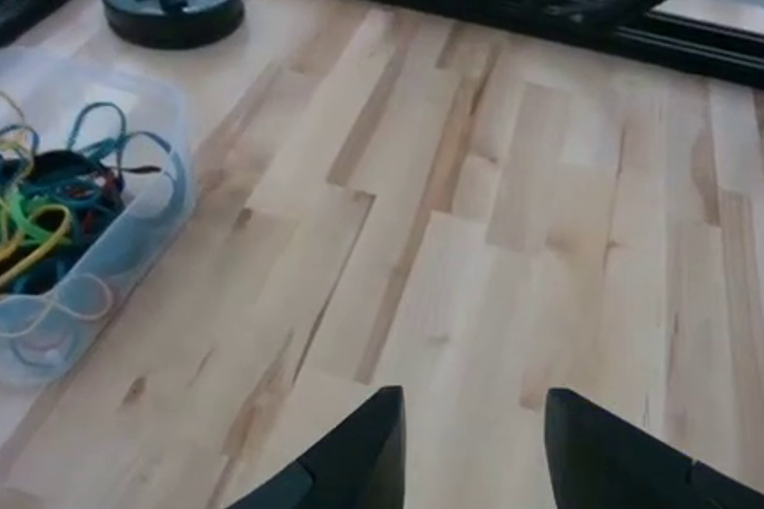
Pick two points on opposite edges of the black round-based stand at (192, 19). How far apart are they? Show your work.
Real size ≈ 11.9 cm
Endpoints: (106, 19), (243, 19)
Apparent size = 243 - 106 = 137 px
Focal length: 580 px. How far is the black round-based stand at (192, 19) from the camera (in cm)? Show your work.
Depth = focal length * real size / apparent size = 580 * 11.9 / 137 = 50.4 cm
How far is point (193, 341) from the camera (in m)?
0.347
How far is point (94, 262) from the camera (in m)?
0.321
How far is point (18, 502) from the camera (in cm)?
28.5
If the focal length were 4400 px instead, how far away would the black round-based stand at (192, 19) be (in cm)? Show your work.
Depth = focal length * real size / apparent size = 4400 * 11.9 / 137 = 382.2 cm
